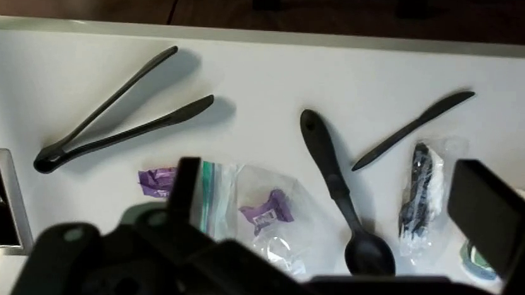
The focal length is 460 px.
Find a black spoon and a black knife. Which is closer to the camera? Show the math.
Black spoon: at (369, 256), depth ≈ 62.5 cm
Black knife: at (459, 97), depth ≈ 51.2 cm
Compare the depths: 51.2 < 62.5
Closer: black knife
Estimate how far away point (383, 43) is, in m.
0.497
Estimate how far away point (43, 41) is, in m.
0.476
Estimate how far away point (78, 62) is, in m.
0.490
